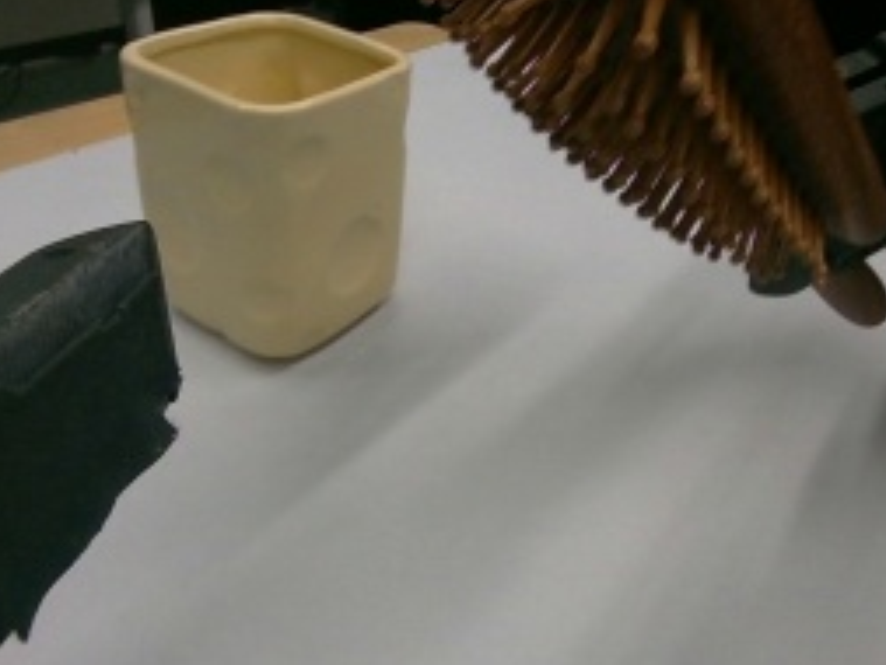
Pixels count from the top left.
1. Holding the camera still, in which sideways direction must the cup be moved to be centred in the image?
right
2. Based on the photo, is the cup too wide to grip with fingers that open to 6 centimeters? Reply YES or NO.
YES
